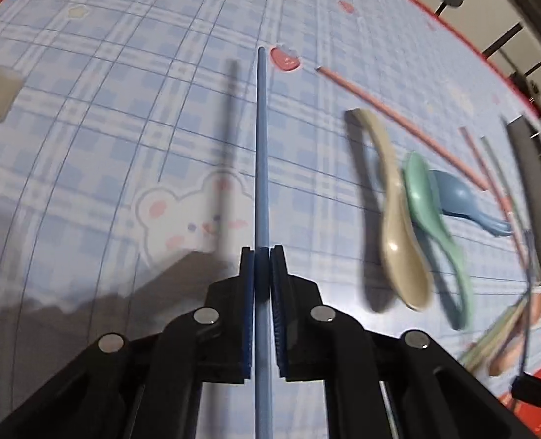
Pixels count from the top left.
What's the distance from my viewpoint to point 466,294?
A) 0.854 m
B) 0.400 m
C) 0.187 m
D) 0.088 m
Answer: C
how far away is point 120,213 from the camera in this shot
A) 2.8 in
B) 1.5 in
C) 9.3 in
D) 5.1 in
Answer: D
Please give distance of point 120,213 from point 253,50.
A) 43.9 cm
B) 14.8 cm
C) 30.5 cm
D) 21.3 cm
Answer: B
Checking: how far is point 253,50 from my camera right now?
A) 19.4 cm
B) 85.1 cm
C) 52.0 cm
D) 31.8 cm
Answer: A
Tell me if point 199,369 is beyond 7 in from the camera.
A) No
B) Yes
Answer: A
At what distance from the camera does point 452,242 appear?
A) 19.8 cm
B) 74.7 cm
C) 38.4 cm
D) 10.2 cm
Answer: A
